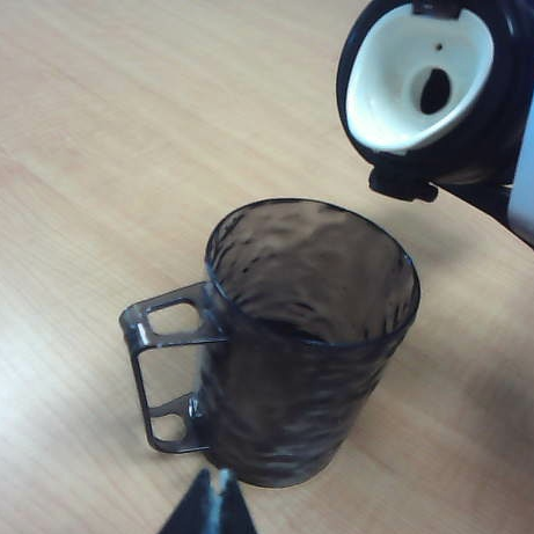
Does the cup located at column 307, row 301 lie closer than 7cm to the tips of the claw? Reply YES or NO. NO.
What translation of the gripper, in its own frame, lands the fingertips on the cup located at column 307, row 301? 2.8cm to the right, 4.7cm down and 14.2cm forward.
